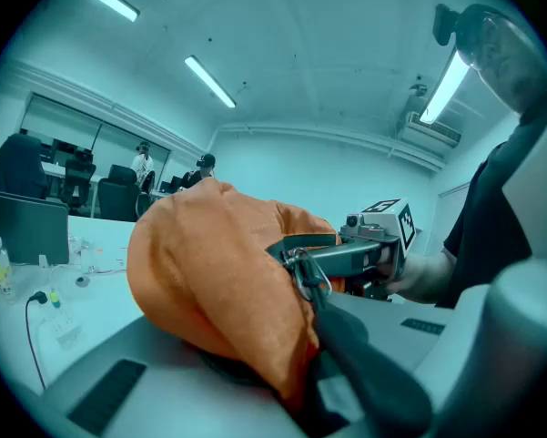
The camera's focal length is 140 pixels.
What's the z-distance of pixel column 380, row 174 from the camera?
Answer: Approx. 1.88 m.
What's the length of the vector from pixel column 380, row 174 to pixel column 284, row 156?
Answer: Approx. 1.75 m.
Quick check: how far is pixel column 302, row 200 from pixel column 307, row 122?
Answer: Approx. 1.54 m.
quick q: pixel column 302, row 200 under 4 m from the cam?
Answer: Yes.
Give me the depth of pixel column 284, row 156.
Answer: Approx. 2.46 m.
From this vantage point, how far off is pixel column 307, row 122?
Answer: Approx. 2.25 m.
